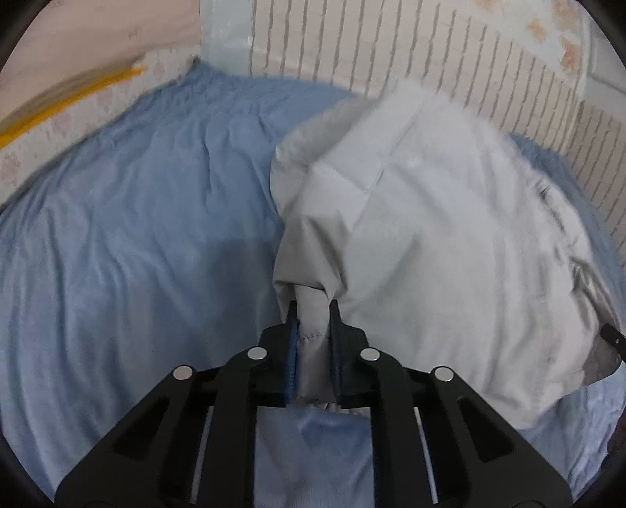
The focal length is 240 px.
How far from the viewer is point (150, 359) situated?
17.9 centimetres

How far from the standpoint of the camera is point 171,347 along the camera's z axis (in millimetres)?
192

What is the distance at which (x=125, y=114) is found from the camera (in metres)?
0.565

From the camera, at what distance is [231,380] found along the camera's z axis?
63mm

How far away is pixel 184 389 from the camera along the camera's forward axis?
0.058 m

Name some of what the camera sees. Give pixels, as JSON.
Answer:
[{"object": "blue bedsheet", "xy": [137, 235]}, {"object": "large pale grey puffer jacket", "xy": [430, 219]}]

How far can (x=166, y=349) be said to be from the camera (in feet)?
0.623

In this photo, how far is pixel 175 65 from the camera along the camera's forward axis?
722 mm

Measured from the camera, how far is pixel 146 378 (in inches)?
6.50
